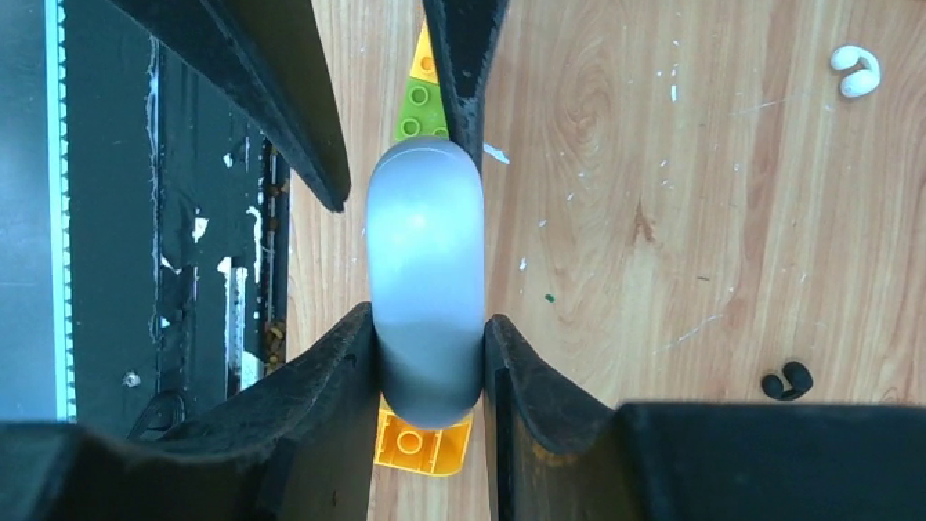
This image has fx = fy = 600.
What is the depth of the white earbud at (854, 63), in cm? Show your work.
True size ~ 2.7 cm
Edges: (848, 45), (866, 94)
Apparent size = sqrt((866 - 848)**2 + (94 - 45)**2) = 52 px
Depth = focal length * true size / apparent size = 600 * 2.7 / 52 = 31.2 cm
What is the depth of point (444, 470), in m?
0.323
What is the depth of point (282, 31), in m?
0.120
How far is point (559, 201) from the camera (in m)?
0.336
